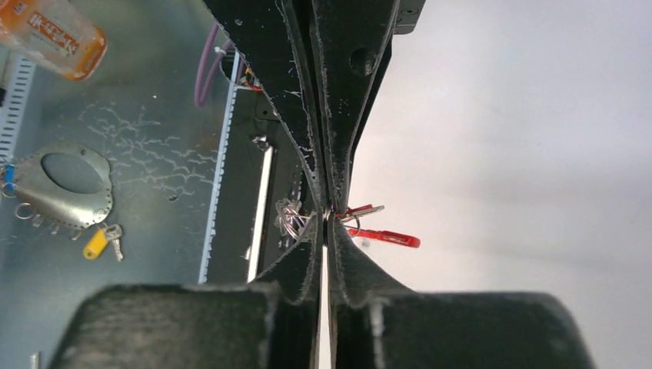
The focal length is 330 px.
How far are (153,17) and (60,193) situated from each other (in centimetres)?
31.3

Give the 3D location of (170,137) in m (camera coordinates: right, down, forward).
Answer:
(-0.239, -0.070, 0.498)

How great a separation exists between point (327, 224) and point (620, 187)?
507mm

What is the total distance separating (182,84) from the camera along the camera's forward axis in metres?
0.512

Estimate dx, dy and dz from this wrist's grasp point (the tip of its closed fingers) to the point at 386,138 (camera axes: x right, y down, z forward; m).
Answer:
(0.085, -0.083, 0.332)

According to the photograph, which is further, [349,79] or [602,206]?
[602,206]

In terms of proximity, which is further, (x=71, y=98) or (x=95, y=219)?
(x=71, y=98)

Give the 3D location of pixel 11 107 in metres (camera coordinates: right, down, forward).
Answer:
(-0.509, -0.124, 0.527)

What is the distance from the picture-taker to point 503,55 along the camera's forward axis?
488 millimetres

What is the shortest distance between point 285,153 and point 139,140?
227 millimetres

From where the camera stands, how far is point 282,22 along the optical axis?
3.29 inches

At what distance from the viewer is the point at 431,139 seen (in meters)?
0.476

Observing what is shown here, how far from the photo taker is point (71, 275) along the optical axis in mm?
475

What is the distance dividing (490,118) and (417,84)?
0.384ft

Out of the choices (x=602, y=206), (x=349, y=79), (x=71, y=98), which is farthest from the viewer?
(x=71, y=98)

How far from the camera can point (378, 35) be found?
85mm

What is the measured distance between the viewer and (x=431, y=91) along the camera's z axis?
48.8 centimetres

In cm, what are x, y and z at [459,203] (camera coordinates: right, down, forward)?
(18.1, 2.6, 45.9)

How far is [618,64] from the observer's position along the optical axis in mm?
473

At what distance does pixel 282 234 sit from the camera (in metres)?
0.464

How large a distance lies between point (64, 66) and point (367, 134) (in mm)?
452

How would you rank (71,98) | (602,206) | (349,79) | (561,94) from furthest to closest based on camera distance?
(71,98)
(561,94)
(602,206)
(349,79)

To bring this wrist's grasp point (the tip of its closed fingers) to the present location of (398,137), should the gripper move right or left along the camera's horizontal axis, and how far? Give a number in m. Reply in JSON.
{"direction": "right", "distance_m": 0.103}

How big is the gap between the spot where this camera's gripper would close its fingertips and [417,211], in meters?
0.336

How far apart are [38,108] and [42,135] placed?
4.8cm

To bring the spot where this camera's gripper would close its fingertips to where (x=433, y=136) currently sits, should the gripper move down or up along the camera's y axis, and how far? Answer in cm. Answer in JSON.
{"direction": "up", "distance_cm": 8.6}

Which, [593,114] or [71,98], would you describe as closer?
[593,114]
